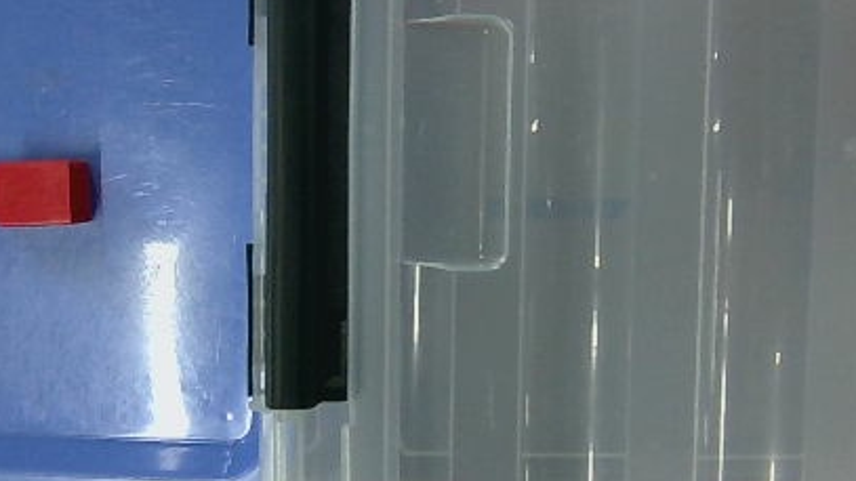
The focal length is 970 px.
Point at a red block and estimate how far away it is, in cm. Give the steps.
Pixel: (13, 194)
Opposite edges: (26, 162), (26, 225)
Span in the image = 225 - 162 = 63 px
Physical span ~ 3.0 cm
Depth = focal length * physical span / span in the image = 970 * 3.0 / 63 = 46.2 cm
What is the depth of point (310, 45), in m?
0.320
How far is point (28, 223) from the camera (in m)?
0.464
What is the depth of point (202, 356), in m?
0.502
